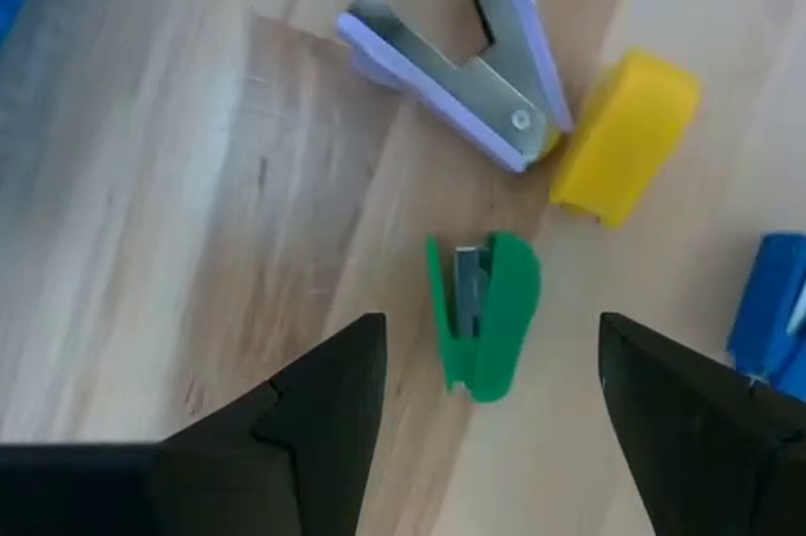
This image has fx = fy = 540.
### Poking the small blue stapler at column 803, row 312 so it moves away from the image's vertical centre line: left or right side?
left

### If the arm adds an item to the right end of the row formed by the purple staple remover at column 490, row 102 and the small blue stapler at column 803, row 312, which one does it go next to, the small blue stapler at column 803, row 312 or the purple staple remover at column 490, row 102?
the small blue stapler

